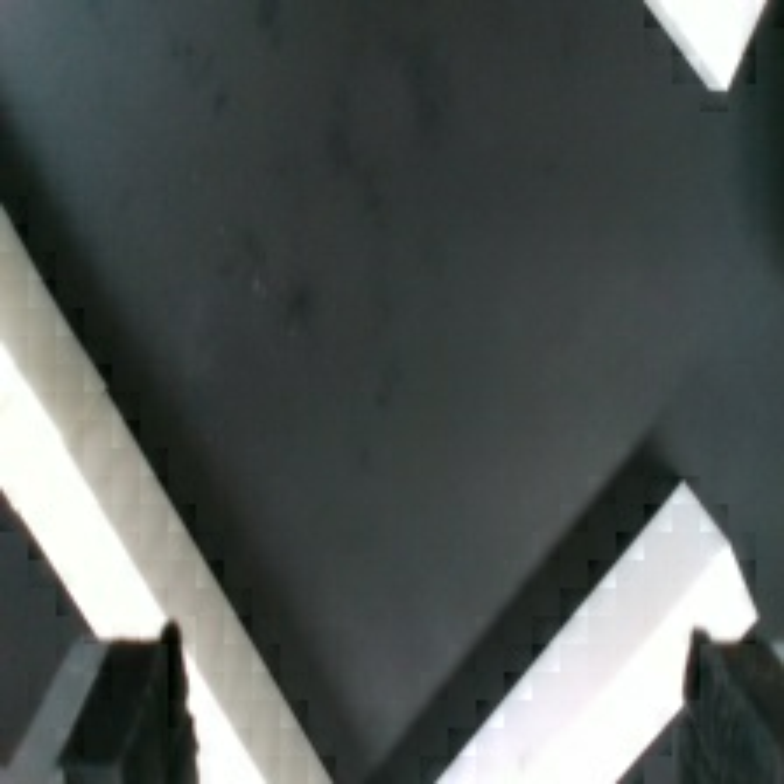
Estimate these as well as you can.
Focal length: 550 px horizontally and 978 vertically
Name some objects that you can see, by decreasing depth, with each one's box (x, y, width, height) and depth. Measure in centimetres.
1. white rectangular block: [441, 483, 315, 301]; 19.0 cm
2. white rectangular block: [0, 210, 329, 574]; 17.0 cm

